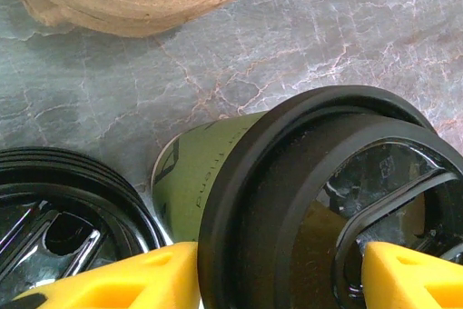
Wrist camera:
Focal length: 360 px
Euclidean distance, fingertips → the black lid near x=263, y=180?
0.022 metres
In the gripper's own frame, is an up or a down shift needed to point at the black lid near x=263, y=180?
up
